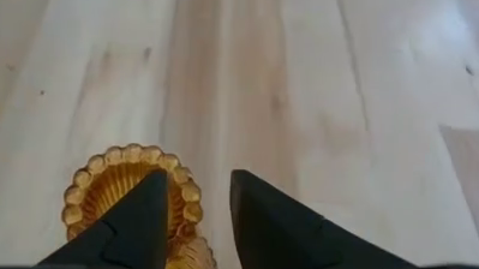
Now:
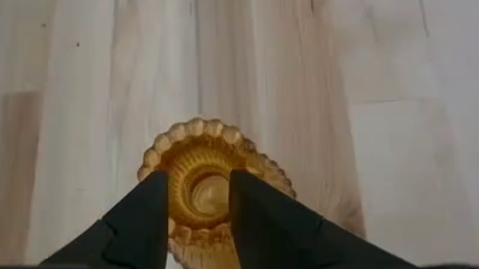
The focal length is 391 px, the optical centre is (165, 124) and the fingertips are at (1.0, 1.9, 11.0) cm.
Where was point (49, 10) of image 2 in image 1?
[21, 56]
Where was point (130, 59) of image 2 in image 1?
[93, 117]
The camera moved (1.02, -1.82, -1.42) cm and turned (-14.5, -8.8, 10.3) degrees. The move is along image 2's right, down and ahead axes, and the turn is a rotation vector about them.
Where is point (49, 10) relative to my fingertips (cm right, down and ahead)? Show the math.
Match in image 1: (21, 56)
Lens distortion: small
With the camera's turn undone = (21, 56) rotated by (14.5, 8.8, -10.3) degrees = (60, -23)
Shift in y = -23 - 10 = -33 px
Pixels from centre = -23 - 124 = -147 px
Depth = (focal length * move down - pixels from centre * move ahead) / shift = (391 * (-1.82) - (-147) * (-1.42)) / (-33) = (-711.62 - 208.74) / (-33) = -920.36 / (-33) = 27.9 cm
Right of the camera = (x - centre x) * depth / focal length = (49 - 165) * 27.9 / 391 = -8.3 cm
Down from the camera = (y - centre y) * depth / focal length = (10 - 124) * 27.9 / 391 = -8.1 cm
Offset = (right, down, depth) - fingertips = (-8.3, -8.1, 27.9) - (1.0, 1.9, 11.0) = (-9.3, -10.0, 16.9) cm
If I closed now, would that point be between the fingertips? no
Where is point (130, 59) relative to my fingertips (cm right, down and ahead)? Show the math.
Match in image 1: (93, 117)
Lens distortion: small
With the camera's turn undone = (93, 117) rotated by (14.5, 8.8, -10.3) degrees = (143, 25)
Shift in y = 25 - 59 = -34 px
Pixels from centre = 25 - 124 = -99 px
Depth = (focal length * move down - pixels from centre * move ahead) / shift = (391 * (-1.82) - (-99) * (-1.42)) / (-34) = (-711.62 - 140.58) / (-34) = -852.2 / (-34) = 25.1 cm
Right of the camera = (x - centre x) * depth / focal length = (130 - 165) * 25.1 / 391 = -2.2 cm
Down from the camera = (y - centre y) * depth / focal length = (59 - 124) * 25.1 / 391 = -4.2 cm
Offset = (right, down, depth) - fingertips = (-2.2, -4.2, 25.1) - (1.0, 1.9, 11.0) = (-3.2, -6.1, 14.1) cm
If I closed now, would that point be between the fingertips? no
